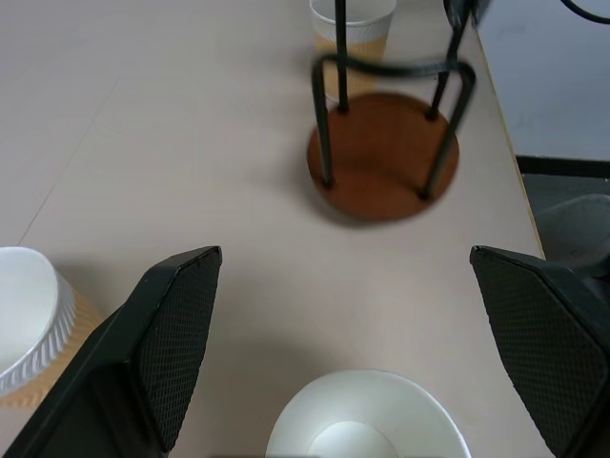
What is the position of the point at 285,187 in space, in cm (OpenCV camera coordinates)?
(-1.6, -3.5, 30.8)

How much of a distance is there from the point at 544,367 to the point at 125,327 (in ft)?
0.253

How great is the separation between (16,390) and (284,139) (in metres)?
0.255

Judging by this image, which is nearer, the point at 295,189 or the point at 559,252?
the point at 295,189

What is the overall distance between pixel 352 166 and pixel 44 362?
22.2 centimetres

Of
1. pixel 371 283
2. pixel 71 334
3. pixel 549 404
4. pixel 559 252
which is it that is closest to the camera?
pixel 549 404

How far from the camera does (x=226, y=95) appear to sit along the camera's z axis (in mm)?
374

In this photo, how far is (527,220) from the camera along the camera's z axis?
0.287 meters

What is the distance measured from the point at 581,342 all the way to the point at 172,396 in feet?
0.237

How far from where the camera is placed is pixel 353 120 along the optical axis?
298 millimetres

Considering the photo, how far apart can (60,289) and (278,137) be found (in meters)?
0.217

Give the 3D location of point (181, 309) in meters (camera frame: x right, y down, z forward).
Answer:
(-0.024, 0.016, 0.074)

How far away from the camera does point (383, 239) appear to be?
27.7 centimetres

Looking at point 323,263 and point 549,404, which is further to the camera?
point 323,263

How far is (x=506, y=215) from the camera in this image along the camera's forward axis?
290mm

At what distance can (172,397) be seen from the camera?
69mm

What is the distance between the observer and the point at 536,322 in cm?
7.4

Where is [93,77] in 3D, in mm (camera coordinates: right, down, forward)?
(-228, -165, 400)

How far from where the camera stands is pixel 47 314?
7.07 inches

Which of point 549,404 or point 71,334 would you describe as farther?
point 71,334

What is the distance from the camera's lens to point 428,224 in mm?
283

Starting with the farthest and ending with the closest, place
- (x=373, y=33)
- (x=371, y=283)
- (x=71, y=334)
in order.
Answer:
(x=373, y=33), (x=371, y=283), (x=71, y=334)

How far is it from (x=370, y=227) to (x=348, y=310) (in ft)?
0.216
